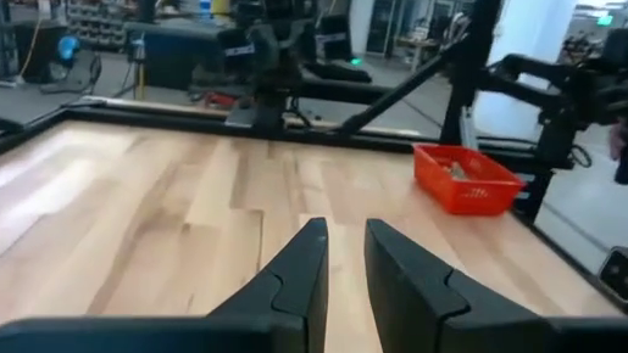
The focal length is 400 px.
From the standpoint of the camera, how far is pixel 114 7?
3618 millimetres

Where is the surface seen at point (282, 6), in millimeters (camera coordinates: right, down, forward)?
(-44, -237, 541)

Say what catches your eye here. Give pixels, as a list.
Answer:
- red bin [467, 178]

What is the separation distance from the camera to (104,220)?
424mm

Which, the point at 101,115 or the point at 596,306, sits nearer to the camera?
the point at 596,306

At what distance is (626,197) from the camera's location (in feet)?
8.853

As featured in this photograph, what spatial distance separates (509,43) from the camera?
3561 millimetres

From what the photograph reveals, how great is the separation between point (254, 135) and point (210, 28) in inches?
18.86

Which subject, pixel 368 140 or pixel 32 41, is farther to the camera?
pixel 32 41

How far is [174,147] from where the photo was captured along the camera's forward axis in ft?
2.049

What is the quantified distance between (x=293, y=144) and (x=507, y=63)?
0.534 meters

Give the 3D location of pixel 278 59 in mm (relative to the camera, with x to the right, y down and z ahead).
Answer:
(-54, -181, 601)

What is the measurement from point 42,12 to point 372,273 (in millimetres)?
4251

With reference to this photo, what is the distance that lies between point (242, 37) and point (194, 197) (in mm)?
266

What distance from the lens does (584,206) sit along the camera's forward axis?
8.170ft

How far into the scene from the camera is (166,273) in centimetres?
36.5

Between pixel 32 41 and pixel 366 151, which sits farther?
pixel 32 41

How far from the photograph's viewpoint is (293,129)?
73.9 centimetres
